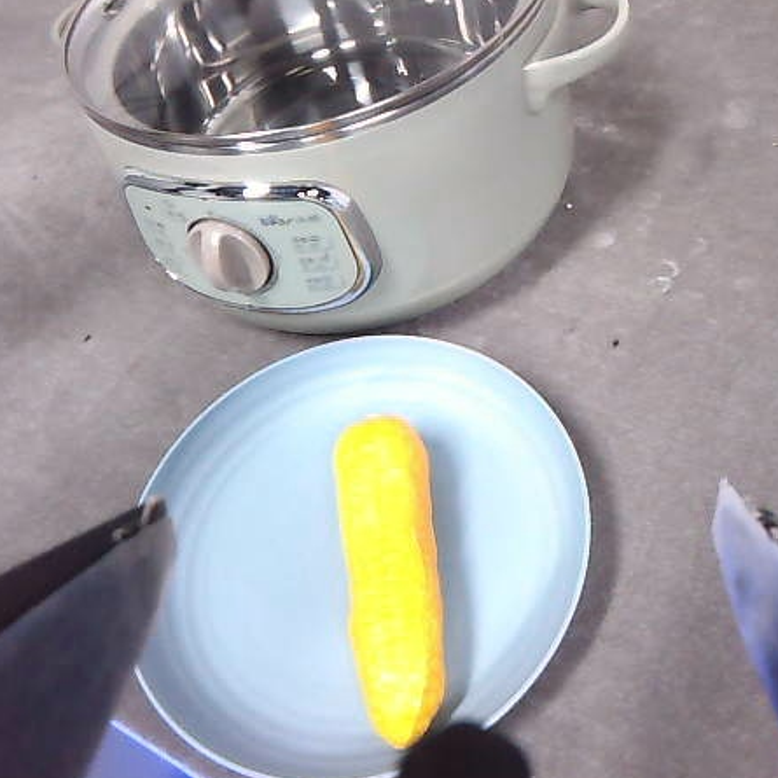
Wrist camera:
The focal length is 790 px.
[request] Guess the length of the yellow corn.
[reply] I make the yellow corn about 12.9 cm.
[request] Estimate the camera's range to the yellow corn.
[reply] I'd estimate 32.8 cm.
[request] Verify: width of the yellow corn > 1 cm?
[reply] Yes
